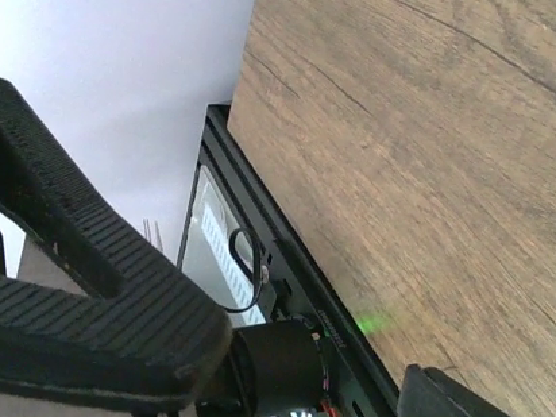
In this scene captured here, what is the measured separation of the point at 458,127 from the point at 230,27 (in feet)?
1.085

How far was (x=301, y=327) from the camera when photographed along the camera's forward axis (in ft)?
1.205

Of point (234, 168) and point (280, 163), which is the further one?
point (234, 168)

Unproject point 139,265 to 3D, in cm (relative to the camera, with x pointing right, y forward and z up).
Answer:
(-2.0, 7.4, -0.8)

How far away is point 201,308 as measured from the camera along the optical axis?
0.070 m

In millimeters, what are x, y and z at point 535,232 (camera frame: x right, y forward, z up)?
(107, 234, -10)

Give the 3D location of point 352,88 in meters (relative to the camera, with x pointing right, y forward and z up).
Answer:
(0.047, 0.340, 0.076)

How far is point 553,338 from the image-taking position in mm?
228

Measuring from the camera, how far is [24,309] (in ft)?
0.194

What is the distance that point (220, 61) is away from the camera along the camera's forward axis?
1.809 ft

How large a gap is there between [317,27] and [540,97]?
0.183 meters

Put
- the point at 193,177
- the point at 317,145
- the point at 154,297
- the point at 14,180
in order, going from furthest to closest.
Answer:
the point at 193,177 > the point at 317,145 > the point at 14,180 > the point at 154,297

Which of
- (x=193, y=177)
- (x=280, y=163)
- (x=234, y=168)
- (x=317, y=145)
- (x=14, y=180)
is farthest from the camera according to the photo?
(x=193, y=177)

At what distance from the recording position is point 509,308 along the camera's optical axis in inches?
9.70

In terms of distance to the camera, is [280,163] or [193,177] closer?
[280,163]

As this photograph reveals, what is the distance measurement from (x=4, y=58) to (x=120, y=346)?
1.599 feet

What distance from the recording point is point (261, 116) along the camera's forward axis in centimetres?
45.6

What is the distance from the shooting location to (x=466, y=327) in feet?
0.886

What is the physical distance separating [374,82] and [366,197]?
6.9 cm

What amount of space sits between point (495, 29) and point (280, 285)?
9.56 inches

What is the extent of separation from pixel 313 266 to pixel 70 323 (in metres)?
0.339

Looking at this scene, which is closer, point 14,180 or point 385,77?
point 14,180

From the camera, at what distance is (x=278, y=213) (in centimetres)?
44.2
